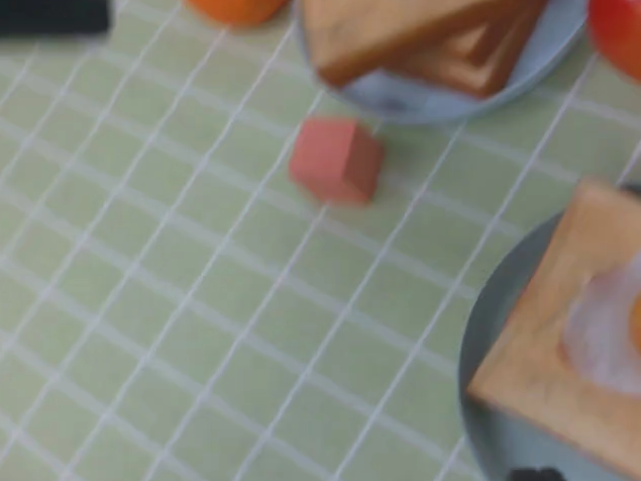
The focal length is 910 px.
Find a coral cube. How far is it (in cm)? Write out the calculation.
Pixel: (336, 160)
Edge pixels: (292, 151), (378, 169)
Apparent size = sqrt((378 - 292)^2 + (169 - 151)^2) = 88 px
True size: about 4.7 cm
Depth = focal length * true size / apparent size = 910 * 4.7 / 88 = 48.6 cm
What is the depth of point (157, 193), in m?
0.570
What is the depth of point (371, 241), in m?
0.498
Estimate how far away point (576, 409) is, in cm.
39.9
